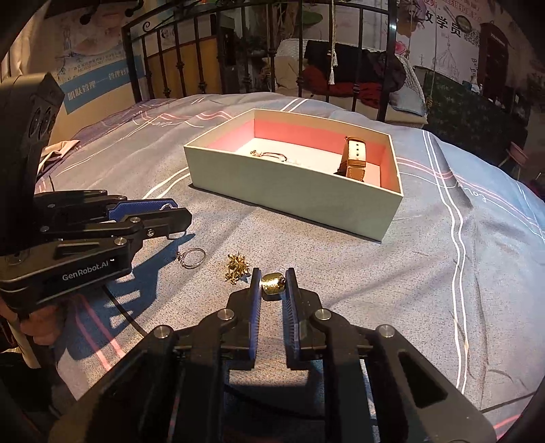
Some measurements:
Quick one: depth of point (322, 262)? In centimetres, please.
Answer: 14.4 cm
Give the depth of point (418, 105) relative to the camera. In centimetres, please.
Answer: 96.9 cm
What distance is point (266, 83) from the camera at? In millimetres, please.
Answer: 1147 mm
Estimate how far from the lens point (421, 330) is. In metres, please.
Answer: 0.095 m
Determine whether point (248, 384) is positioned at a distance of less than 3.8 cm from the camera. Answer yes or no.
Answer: no
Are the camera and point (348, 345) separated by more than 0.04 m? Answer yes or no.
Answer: yes
